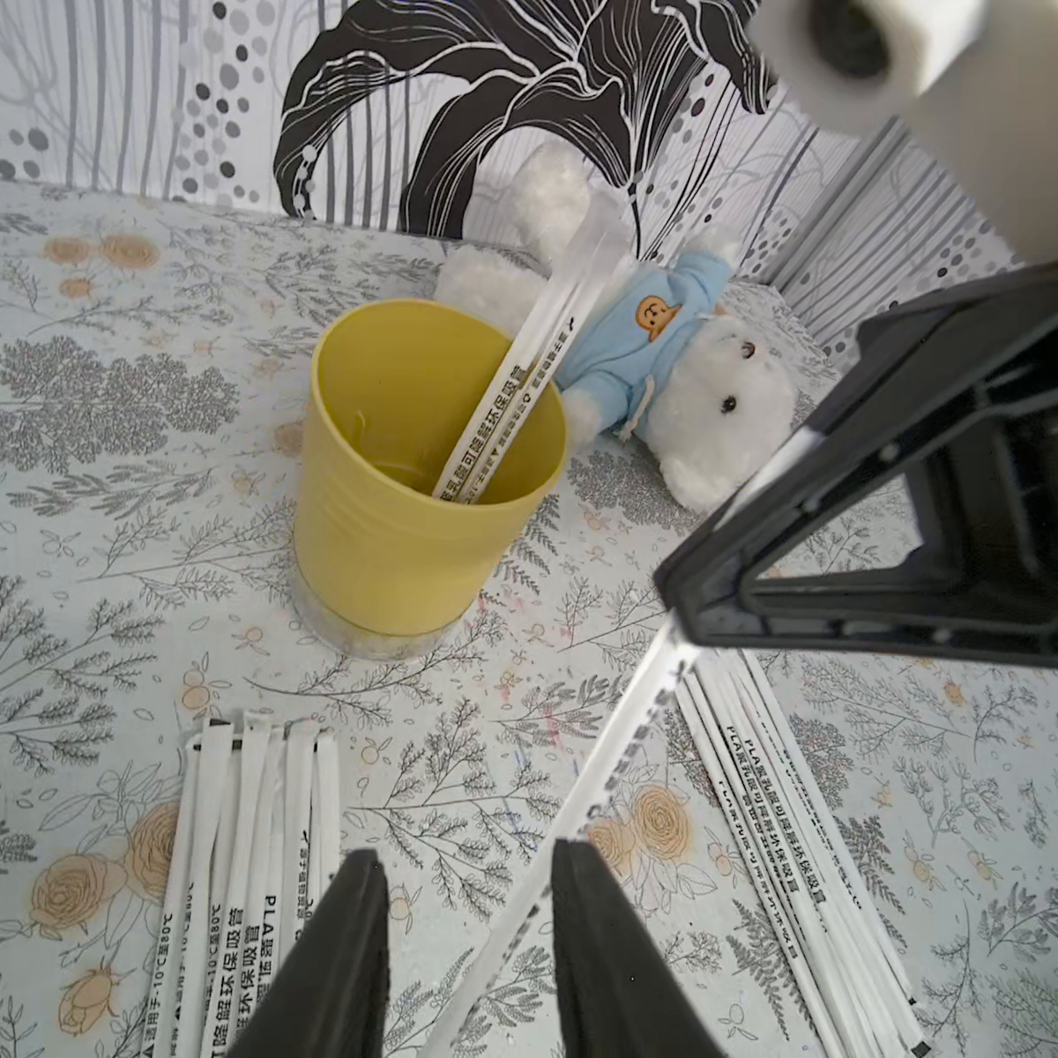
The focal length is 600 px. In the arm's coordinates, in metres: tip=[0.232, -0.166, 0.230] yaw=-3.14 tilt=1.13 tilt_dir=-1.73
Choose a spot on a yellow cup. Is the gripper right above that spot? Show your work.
Yellow cup: at (413, 511)
Where the gripper would land: (302, 955)
Gap right in the image ≈ 0.005 m
Gap up in the image ≈ 0.124 m
Image right, in the arm's axes = (cos(yaw), sin(yaw)) = (cos(-3.14), sin(-3.14)) = (-1.000, -0.002)
Image up, in the arm's axes = (-sin(yaw), cos(yaw)) = (0.002, -1.000)
Move = gap right · image right + gap up · image up = 0.005 · (-1.000, -0.002) + 0.124 · (0.002, -1.000) = (-0.005, -0.124) m
Goal = tip + move = (0.232, -0.166) + (-0.005, -0.124) = (0.227, -0.290) m
Distance to move = √((-0.005)² + (-0.124)²) = 0.124 m
Lined up (within 0.02 m)? 0.124 ≥ 0.02, so no
